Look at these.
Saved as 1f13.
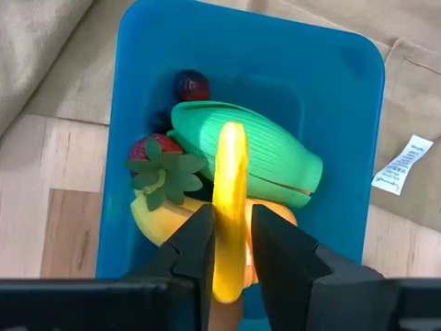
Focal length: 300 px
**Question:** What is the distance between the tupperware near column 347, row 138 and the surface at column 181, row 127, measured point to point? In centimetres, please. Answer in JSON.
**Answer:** {"estimate_cm": 9}

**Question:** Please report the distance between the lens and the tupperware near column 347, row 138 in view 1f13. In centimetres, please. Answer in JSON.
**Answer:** {"estimate_cm": 16}

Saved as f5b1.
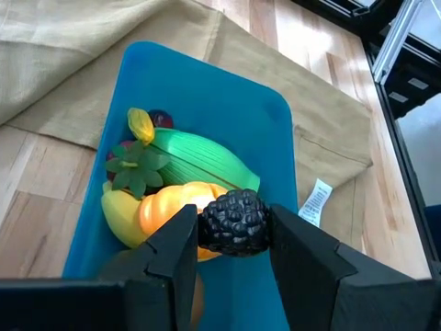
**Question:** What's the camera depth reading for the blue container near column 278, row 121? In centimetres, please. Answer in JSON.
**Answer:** {"estimate_cm": 23}

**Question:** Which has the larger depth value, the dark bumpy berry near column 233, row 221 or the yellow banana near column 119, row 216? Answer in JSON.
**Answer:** {"estimate": "yellow banana"}

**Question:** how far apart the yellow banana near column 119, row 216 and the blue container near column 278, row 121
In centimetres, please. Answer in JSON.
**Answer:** {"estimate_cm": 14}

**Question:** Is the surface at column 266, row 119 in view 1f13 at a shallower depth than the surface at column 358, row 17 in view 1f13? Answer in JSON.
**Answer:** {"estimate": true}

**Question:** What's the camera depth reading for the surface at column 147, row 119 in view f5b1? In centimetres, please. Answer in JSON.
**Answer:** {"estimate_cm": 20}

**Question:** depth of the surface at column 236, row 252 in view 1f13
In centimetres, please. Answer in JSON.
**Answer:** {"estimate_cm": 10}

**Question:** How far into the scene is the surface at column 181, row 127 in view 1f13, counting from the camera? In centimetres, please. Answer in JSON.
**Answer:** {"estimate_cm": 16}

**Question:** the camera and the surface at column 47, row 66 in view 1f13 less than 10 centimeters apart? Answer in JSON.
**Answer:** {"estimate": false}

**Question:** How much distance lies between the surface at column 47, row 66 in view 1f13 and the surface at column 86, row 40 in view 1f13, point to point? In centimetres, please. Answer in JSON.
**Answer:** {"estimate_cm": 3}

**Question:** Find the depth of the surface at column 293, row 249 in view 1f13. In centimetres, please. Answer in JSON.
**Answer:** {"estimate_cm": 7}

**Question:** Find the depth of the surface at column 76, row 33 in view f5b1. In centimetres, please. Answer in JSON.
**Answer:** {"estimate_cm": 25}

